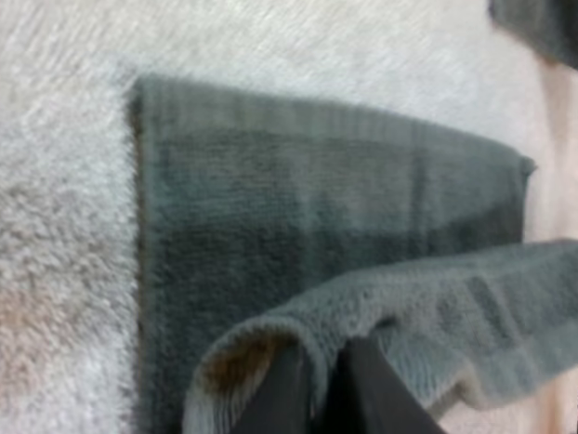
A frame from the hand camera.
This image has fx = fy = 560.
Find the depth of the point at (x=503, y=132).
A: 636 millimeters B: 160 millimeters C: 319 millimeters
C
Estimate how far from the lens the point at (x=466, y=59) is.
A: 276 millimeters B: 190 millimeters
A
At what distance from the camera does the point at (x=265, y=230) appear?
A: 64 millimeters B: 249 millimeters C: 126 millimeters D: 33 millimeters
C
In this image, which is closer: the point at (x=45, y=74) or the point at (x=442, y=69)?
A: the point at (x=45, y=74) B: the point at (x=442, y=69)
A
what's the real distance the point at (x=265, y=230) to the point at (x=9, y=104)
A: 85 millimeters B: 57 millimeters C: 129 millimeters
B
